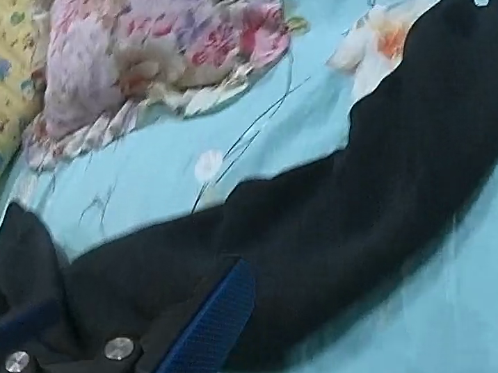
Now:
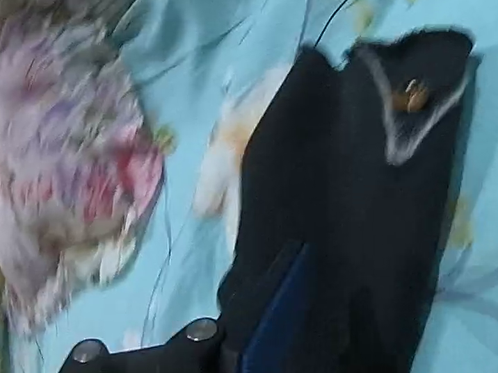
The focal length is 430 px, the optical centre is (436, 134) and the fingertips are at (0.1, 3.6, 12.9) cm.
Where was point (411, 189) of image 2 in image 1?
out of view
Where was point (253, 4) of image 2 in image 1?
out of view
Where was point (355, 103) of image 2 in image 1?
[490, 19]
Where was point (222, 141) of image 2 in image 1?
[368, 27]
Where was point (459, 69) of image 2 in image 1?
out of view
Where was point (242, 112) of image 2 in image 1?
[390, 15]
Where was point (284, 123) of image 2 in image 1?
[439, 20]
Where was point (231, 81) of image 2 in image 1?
out of view
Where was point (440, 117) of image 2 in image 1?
out of view
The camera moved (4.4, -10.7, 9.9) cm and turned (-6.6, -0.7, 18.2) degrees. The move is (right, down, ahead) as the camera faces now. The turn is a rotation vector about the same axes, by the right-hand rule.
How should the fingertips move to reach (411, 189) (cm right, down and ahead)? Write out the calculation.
In image 1: out of view, so can't triangulate
Depth ≈ 14.3 cm
Right of the camera = (x - centre x) × depth / focal length = (411 - 436) × 14.3 / 430 = -0.8 cm
Down from the camera = (y - centre y) × depth / focal length = (189 - 134) × 14.3 / 430 = 1.8 cm
Offset = (right, down, depth) - fingertips = (-0.8, 1.8, 14.3) - (0.1, 3.6, 12.9) = (-0.9, -1.8, 1.4) cm
Between the fingers? no
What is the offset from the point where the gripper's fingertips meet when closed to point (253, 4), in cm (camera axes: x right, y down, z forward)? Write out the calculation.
In image 1: out of view, so can't triangulate
Depth ≈ 24.7 cm
Right of the camera ≈ -11.6 cm
Down from the camera ≈ -8.3 cm
Offset = (right, down, depth) - fingertips = (-11.6, -8.3, 24.7) - (0.1, 3.6, 12.9) = (-11.7, -11.9, 11.8) cm
Between the fingers? no
